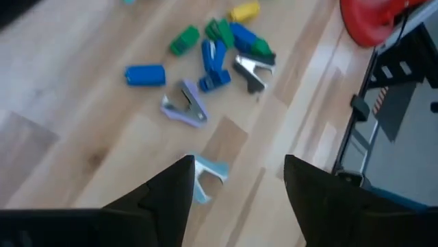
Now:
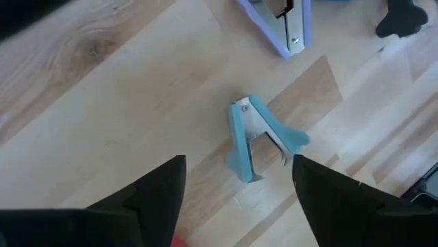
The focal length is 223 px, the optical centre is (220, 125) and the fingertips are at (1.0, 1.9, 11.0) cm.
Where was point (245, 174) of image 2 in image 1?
[201, 199]
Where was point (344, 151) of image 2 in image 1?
[268, 162]
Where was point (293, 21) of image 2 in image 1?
[195, 108]
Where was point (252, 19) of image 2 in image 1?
[171, 117]
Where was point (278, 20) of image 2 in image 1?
[188, 112]
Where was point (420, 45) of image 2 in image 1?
[280, 86]
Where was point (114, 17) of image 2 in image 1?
[101, 141]
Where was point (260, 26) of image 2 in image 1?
[178, 118]
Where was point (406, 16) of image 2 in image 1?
[255, 81]
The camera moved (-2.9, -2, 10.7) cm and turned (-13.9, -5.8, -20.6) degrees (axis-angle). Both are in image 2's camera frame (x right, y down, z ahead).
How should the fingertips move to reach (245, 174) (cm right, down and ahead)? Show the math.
In image 1: (201, 199)
Lens distortion: small
Without the rotation = (201, 199) rotated by (13.9, 5.8, 20.6) degrees = (209, 136)
Parallax in y = 136 - 174 = -38 px
Pixels from centre = 136 - 125 = 11 px
Depth = (focal length × move down - pixels from centre × move ahead) / parallax = (223 × (-2) - 11 × 10.7) / (-38) = (-446 - 117.7) / (-38) = -563.7 / (-38) = 14.8 cm
Right of the camera = (x - centre x) × depth / focal length = (245 - 220) × 14.8 / 223 = 1.7 cm
Down from the camera = (y - centre y) × depth / focal length = (174 - 125) × 14.8 / 223 = 3.3 cm
Offset = (right, down, depth) - fingertips = (1.7, 3.3, 14.8) - (1.0, 1.9, 11.0) = (0.7, 1.4, 3.8) cm
Between the fingers? no
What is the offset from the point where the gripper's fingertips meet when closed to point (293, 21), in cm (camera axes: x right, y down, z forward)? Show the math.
In image 1: (195, 108)
Lens distortion: small
Without the rotation = (195, 108) rotated by (13.9, 5.8, 20.6) degrees = (235, 49)
Parallax in x = 235 - 293 = -58 px
Pixels from centre = 235 - 220 = 15 px
Depth = (focal length × move right - pixels from centre × move ahead) / parallax = (223 × (-2.9) - 15 × 10.7) / (-58) = (-646.7 - 160.5) / (-58) = -807.2 / (-58) = 13.9 cm
Right of the camera = (x - centre x) × depth / focal length = (293 - 220) × 13.9 / 223 = 4.6 cm
Down from the camera = (y - centre y) × depth / focal length = (21 - 125) × 13.9 / 223 = -6.5 cm
Offset = (right, down, depth) - fingertips = (4.6, -6.5, 13.9) - (1.0, 1.9, 11.0) = (3.6, -8.4, 2.9) cm
Between the fingers? no
